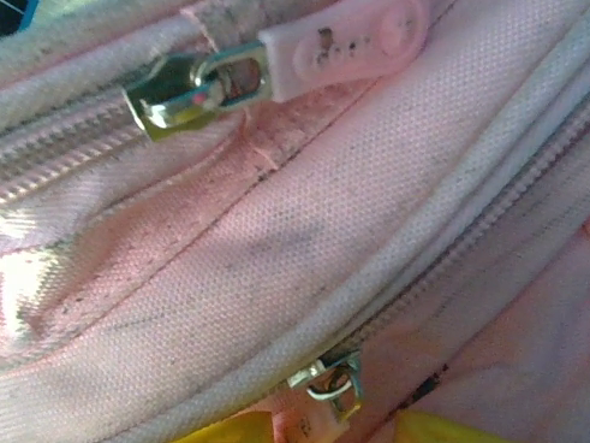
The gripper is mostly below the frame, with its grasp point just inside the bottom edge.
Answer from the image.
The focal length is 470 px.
- The gripper tips — how far from the small zip slider at [333, 382] (centimetres)?
= 1.3
